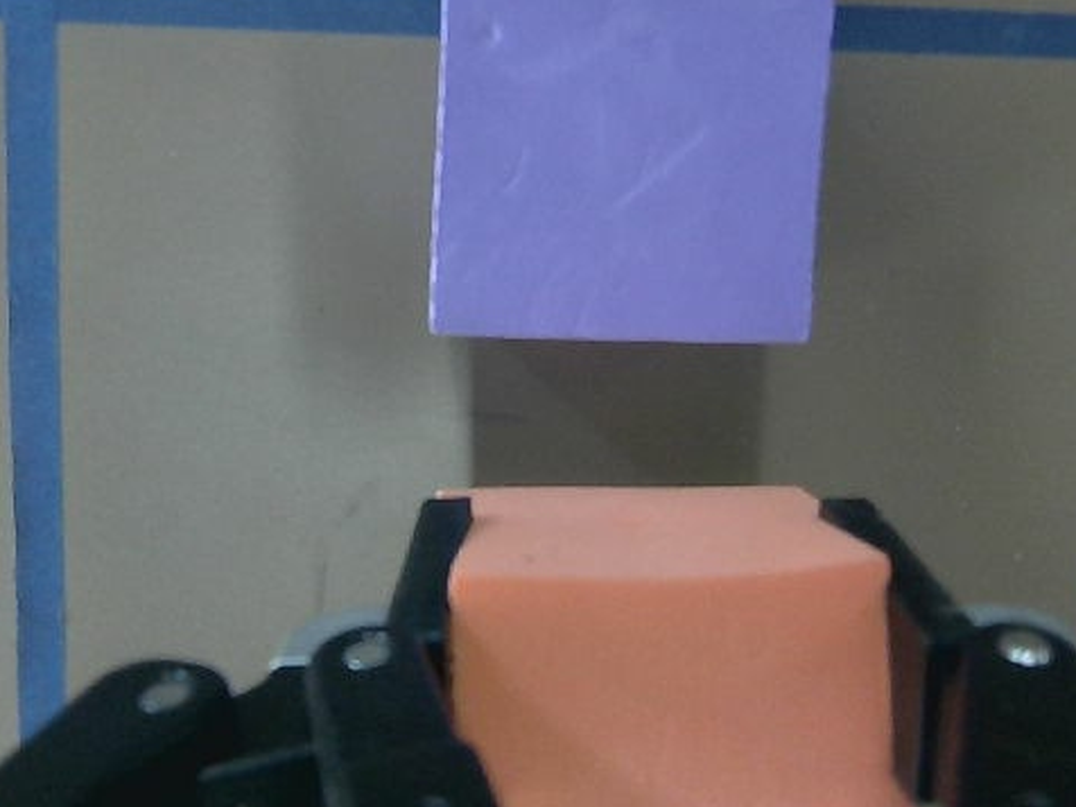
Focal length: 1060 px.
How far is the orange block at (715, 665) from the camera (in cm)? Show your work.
Physical span ≈ 5.3 cm
Edges: (453, 667), (887, 664)
Apparent span = √((887 - 453)² + (667 - 664)²) = 434 px
Depth = focal length × physical span / apparent span = 1060 × 5.3 / 434 = 12.9 cm
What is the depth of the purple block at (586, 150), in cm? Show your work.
Physical span ≈ 6.1 cm
Edges: (438, 143), (820, 161)
Apparent span = √((820 - 438)² + (161 - 143)²) = 382 px
Depth = focal length × physical span / apparent span = 1060 × 6.1 / 382 = 16.9 cm
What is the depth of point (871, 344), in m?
0.236
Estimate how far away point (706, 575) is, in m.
0.130
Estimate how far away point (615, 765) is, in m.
0.124
